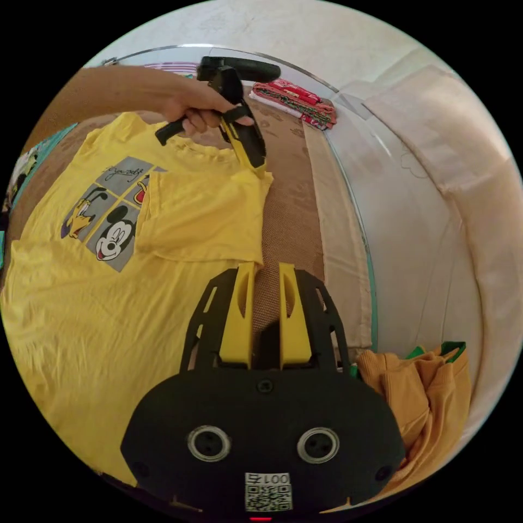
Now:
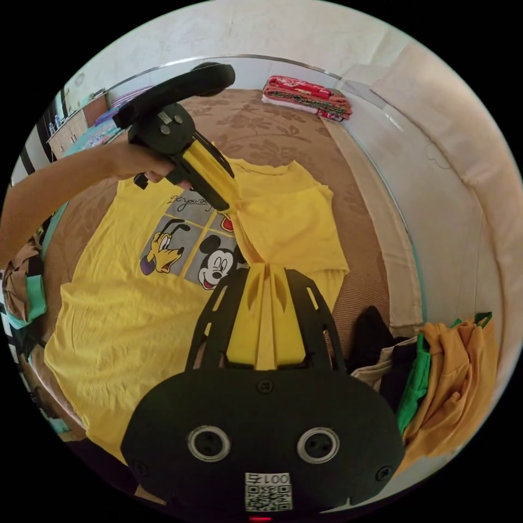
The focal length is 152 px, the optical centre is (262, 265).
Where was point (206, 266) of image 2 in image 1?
[105, 236]
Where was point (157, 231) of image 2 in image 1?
[82, 197]
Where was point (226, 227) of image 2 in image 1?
[138, 199]
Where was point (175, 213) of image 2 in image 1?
[102, 182]
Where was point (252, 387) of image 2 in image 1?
on the gripper
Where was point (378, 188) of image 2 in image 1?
[339, 191]
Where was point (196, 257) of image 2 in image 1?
[101, 226]
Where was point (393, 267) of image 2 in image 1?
[337, 275]
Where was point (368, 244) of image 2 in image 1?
[306, 243]
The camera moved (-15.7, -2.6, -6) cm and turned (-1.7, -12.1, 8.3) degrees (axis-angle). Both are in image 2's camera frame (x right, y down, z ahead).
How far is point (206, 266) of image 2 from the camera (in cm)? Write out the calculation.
Match in image 1: (105, 236)
Lens distortion: too large to triangulate
Depth ≈ 33.7 cm
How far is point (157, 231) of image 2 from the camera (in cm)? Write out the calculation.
Match in image 1: (82, 197)
Lens distortion: too large to triangulate
Depth ≈ 34.7 cm
